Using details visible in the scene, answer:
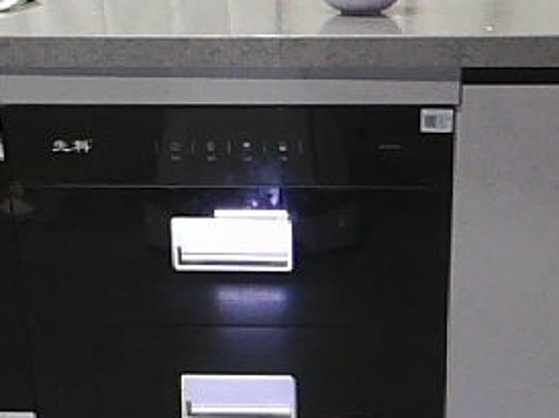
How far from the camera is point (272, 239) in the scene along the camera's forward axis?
1.35 m

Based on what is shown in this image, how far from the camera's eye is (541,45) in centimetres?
122.0

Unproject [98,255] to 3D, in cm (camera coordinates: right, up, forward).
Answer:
(-24.4, -6.4, 137.5)

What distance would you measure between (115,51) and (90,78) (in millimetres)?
51

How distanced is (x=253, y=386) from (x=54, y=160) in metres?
0.41

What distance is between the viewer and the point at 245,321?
54.67 inches

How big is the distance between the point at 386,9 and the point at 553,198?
0.36 m

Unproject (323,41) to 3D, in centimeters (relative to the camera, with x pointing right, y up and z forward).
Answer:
(5.4, 20.5, 124.3)

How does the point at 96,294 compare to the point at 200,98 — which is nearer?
the point at 200,98

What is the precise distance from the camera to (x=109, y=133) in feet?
4.32

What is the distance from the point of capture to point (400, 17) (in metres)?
1.37

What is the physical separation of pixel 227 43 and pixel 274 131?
127mm

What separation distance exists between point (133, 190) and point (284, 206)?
0.656ft

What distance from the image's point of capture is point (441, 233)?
132.1 cm

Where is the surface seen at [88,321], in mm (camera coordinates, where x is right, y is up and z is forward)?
(-264, -156, 1408)

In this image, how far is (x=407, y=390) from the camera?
1401 millimetres

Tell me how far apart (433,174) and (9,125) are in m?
0.55

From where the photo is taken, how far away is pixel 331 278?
53.44 inches

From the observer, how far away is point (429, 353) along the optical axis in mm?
1379

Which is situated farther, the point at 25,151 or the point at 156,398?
the point at 156,398
